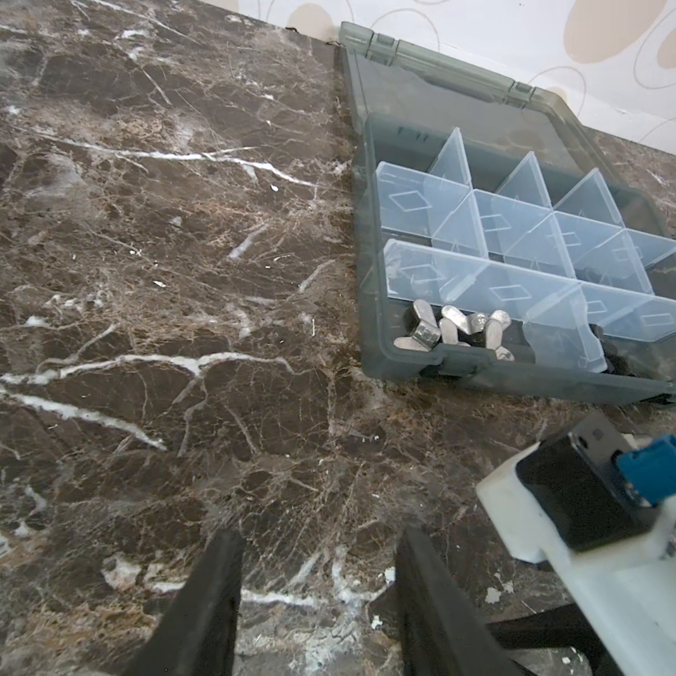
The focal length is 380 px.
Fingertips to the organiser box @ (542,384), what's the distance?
222 millimetres in a straight line.
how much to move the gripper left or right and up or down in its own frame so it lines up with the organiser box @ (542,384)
You'd move 152 millimetres to the right and 55 millimetres down.
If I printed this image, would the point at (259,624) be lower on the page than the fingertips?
Yes.
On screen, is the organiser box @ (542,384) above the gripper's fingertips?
Yes.
